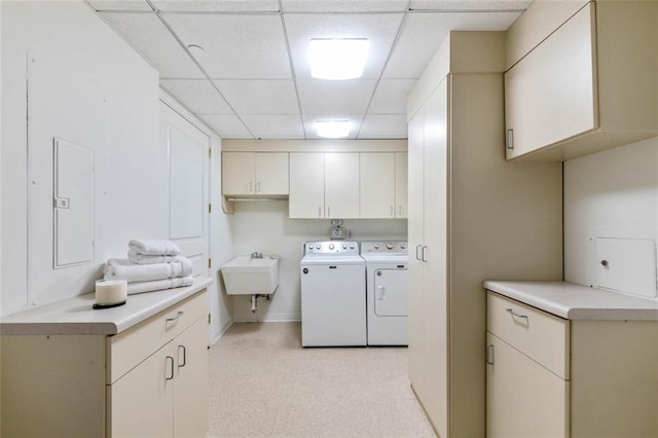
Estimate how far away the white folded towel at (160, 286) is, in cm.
133.7
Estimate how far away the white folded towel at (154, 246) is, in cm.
135.7
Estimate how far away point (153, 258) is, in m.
1.35
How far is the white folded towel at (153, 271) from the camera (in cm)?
131.5
